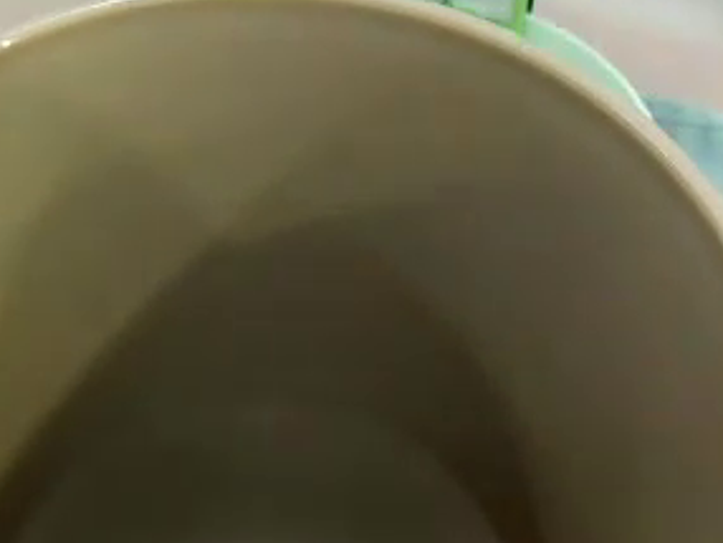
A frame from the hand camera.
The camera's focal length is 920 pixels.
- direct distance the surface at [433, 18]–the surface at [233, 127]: 3 cm
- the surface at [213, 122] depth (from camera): 11 cm
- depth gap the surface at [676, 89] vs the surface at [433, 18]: 36 cm
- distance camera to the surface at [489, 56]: 10 cm
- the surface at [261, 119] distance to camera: 11 cm
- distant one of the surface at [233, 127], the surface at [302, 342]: the surface at [302, 342]
